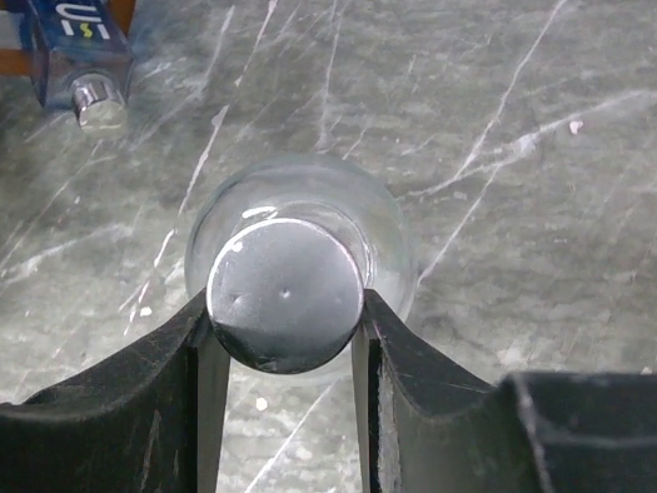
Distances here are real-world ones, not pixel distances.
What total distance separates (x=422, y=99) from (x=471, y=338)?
0.18m

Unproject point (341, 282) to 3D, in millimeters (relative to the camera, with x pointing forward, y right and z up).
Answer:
(117, 3, -8)

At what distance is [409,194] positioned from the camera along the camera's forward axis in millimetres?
365

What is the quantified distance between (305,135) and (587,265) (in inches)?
8.33

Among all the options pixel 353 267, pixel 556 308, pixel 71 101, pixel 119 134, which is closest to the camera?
pixel 353 267

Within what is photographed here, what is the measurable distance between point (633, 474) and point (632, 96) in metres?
0.38

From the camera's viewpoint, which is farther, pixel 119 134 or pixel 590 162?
pixel 119 134

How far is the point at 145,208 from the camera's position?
1.378 ft

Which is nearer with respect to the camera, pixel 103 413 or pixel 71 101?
pixel 103 413

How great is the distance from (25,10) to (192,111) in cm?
13.9

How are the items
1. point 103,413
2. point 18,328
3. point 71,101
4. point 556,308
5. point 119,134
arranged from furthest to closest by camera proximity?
point 119,134 → point 18,328 → point 71,101 → point 556,308 → point 103,413

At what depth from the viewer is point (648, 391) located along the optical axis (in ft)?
0.11

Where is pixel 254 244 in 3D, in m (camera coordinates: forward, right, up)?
(0.116, -0.016, 0.000)

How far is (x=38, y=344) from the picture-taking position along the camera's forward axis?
0.40 metres

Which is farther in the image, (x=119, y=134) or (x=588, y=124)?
(x=119, y=134)

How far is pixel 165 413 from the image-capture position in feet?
0.26

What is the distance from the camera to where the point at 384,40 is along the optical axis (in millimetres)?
421

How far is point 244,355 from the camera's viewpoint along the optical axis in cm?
11.9

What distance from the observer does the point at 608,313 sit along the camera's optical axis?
30.4 cm

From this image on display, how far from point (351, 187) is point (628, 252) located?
0.19 m

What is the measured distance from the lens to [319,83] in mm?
422

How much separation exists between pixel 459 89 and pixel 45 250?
0.34 meters

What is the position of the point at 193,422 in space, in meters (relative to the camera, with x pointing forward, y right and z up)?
(0.096, -0.024, -0.031)
